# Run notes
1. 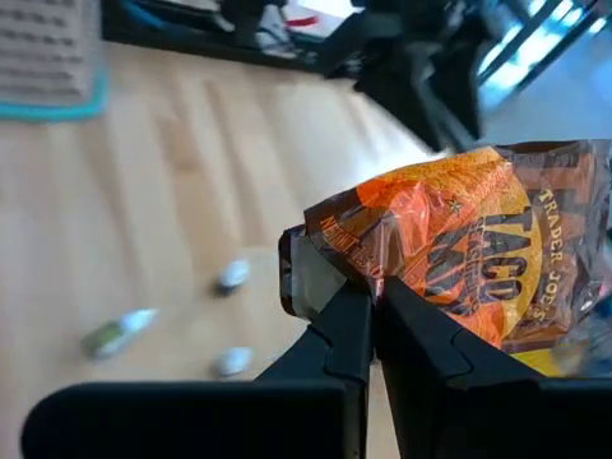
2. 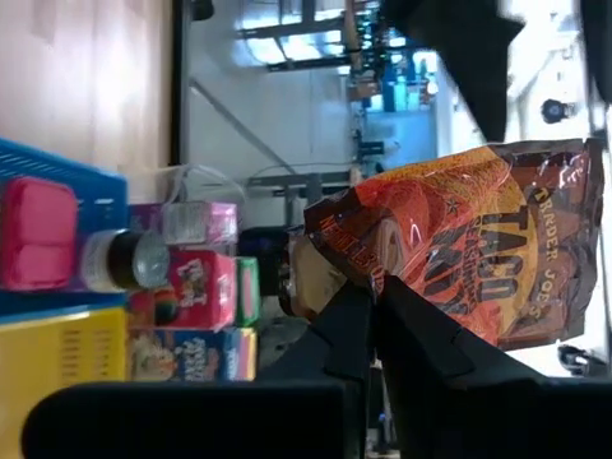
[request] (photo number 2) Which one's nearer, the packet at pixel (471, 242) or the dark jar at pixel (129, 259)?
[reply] Of the dark jar at pixel (129, 259) and the packet at pixel (471, 242), the one nearer the lens is the packet.
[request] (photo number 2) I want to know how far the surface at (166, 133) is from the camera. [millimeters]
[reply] The range from the camera to the surface at (166, 133) is 556 mm.
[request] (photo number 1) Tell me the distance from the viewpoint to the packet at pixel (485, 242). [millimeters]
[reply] The camera depth at the packet at pixel (485, 242) is 125 mm.
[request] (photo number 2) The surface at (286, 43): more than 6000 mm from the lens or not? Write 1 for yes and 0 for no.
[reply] 0
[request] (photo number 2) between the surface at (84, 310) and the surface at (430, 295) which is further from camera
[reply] Between the surface at (84, 310) and the surface at (430, 295), the greater distance from the camera belongs to the surface at (84, 310).
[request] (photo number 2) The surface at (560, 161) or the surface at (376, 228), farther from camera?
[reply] Of the surface at (560, 161) and the surface at (376, 228), the one sitting further away is the surface at (560, 161).
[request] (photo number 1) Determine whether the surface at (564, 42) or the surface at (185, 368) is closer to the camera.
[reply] The surface at (564, 42) and the surface at (185, 368) differ in depth, and the closer of them is the surface at (185, 368).
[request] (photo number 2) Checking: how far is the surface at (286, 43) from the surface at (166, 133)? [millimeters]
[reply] The real-world distance between the surface at (286, 43) and the surface at (166, 133) is approximately 3348 mm.
